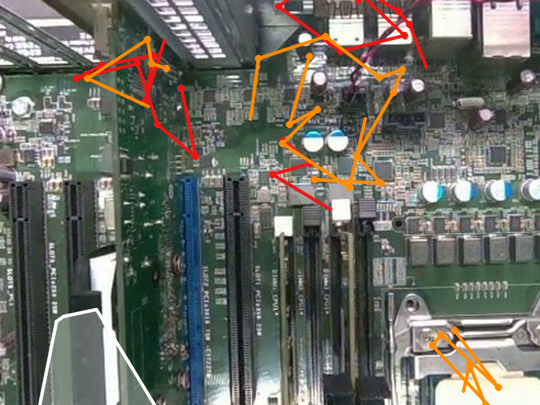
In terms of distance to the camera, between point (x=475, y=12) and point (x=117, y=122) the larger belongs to point (x=475, y=12).
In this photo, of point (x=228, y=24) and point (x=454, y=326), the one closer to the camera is point (x=228, y=24).
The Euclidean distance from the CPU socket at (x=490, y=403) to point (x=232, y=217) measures 4.9 in.
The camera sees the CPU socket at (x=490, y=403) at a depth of 7.3 in.
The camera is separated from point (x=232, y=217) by 7.8 in.
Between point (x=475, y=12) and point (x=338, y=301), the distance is 4.6 in.
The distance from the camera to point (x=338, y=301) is 7.7 in.
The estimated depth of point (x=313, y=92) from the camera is 7.7 in.
